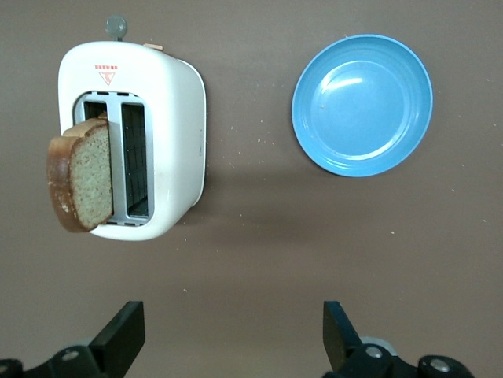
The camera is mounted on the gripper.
[INFO] the blue plate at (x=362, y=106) approach depth from the jaw tips (inches): 12
[INFO] Euclidean distance to the top bread slice from fingertips (inches): 8
[INFO] left-right and up-down from the gripper axis to the blue plate (inches; positive means right and down): 7, -6
